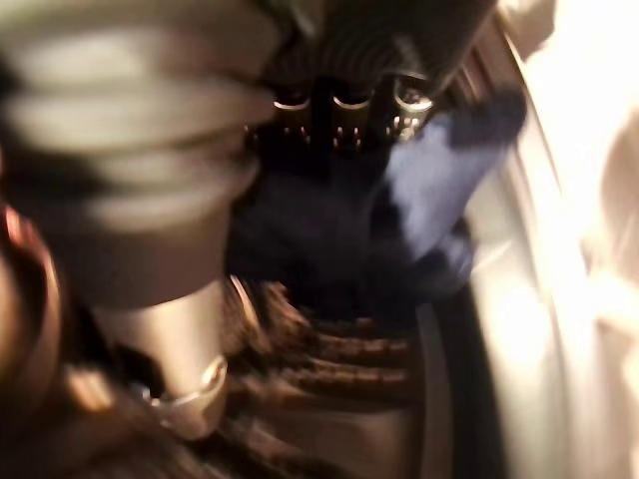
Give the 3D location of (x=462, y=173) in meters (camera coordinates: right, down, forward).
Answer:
(0.055, -0.028, 0.109)

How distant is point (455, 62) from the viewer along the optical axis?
0.071m

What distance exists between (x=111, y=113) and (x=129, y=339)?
4.9 centimetres

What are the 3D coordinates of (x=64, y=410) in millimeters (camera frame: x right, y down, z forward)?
(-70, 46, 92)

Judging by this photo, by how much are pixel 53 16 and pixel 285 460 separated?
5.33 inches

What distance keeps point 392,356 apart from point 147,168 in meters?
0.124

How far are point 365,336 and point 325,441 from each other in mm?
45

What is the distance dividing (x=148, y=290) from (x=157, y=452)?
0.221ft

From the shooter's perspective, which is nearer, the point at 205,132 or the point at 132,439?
the point at 205,132

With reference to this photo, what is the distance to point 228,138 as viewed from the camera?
0.057 m

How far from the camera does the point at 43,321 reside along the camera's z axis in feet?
0.298

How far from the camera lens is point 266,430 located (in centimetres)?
12.3

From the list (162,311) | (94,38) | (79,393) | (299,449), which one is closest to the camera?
(94,38)

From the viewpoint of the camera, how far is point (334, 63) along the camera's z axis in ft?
0.214

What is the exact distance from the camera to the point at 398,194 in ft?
0.357

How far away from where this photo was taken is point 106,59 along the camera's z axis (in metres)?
0.040

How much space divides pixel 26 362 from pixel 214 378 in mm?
55

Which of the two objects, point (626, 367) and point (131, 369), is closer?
point (131, 369)

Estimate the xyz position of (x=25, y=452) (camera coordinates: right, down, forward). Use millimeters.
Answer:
(-74, 53, 82)

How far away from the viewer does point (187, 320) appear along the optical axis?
72mm

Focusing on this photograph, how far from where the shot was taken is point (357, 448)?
0.122 meters

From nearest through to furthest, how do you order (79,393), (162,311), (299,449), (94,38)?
(94,38), (162,311), (79,393), (299,449)
